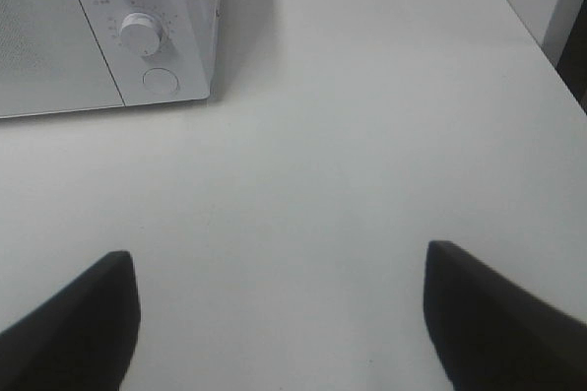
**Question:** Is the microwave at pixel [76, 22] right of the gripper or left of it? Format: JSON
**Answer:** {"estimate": "left"}

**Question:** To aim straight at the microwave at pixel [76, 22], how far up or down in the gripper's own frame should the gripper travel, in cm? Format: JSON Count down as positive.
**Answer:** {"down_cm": -2.2}

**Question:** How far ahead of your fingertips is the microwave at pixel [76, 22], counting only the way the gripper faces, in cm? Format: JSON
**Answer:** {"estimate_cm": 36.8}

